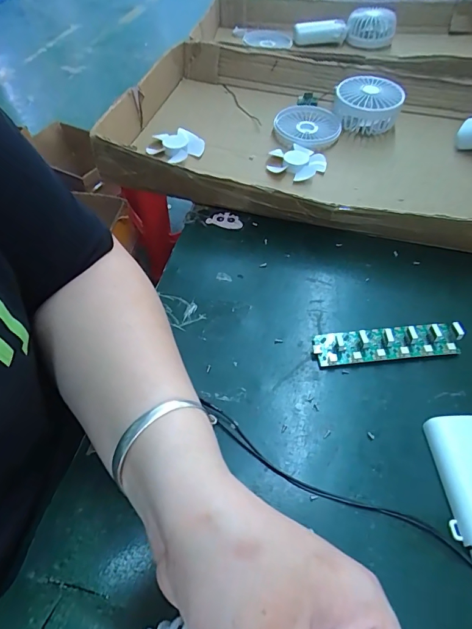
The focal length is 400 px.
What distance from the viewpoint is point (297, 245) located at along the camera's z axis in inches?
16.48

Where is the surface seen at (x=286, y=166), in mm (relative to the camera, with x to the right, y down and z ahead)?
(61, -179, 481)

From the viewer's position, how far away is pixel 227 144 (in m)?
0.510

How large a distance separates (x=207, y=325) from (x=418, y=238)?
0.748 ft

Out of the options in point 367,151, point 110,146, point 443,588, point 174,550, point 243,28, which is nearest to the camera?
point 174,550

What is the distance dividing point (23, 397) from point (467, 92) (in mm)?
652

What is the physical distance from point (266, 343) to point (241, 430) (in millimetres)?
80

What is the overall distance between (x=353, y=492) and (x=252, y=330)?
14.9 centimetres

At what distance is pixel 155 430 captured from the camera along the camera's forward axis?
20.0 centimetres

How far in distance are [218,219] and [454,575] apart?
1.188 ft

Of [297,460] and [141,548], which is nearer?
[141,548]

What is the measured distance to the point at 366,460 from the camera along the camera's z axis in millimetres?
280

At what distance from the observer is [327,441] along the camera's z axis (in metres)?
0.288

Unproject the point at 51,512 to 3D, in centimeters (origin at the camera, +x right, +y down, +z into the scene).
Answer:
(-11.9, 12.8, 25.6)

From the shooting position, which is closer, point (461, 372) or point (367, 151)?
point (461, 372)

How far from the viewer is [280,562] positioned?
153 mm

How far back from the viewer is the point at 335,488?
0.878 feet

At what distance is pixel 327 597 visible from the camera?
0.499ft

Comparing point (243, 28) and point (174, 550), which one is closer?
point (174, 550)

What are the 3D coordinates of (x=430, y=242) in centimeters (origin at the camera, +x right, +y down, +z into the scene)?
(19.5, -7.2, 40.1)

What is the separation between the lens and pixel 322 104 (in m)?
0.574

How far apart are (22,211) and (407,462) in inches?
11.90

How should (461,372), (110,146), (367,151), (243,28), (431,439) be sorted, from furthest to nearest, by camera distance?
(243,28) → (367,151) → (110,146) → (461,372) → (431,439)
